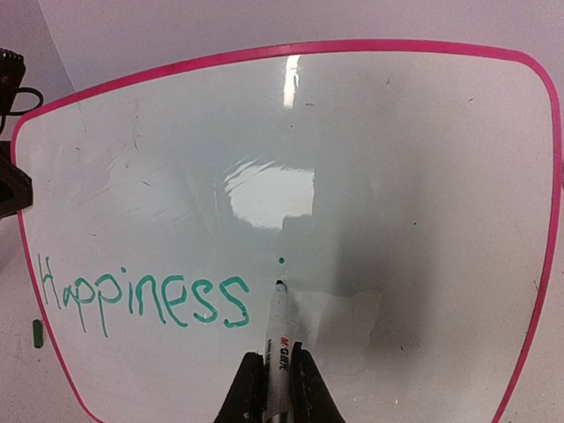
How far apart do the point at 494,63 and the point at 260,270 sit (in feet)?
0.51

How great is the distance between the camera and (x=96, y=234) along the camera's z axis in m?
0.17

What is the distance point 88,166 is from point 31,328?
1.139 feet

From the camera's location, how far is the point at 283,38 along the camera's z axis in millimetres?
434

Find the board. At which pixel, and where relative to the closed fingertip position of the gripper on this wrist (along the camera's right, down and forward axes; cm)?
(424,176), offset (6.5, -6.7, 3.1)

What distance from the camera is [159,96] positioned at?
0.14 meters

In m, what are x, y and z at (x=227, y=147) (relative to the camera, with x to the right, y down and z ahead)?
(-0.022, -0.031, 0.140)

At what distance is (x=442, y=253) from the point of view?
129 mm

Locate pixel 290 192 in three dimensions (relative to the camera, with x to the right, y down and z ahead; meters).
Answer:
(0.007, -0.009, 0.138)

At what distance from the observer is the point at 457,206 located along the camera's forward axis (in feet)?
0.41

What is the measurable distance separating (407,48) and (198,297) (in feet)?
0.54

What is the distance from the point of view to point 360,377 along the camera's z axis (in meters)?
0.15

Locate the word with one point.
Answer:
[145,300]

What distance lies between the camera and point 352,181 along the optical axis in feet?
0.43

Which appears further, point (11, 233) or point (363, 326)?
point (11, 233)

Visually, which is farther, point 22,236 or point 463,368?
point 22,236

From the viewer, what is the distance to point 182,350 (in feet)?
0.55

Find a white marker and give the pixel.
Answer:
(279, 330)

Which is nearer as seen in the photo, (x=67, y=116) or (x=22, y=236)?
(x=67, y=116)

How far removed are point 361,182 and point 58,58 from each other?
86.9 centimetres
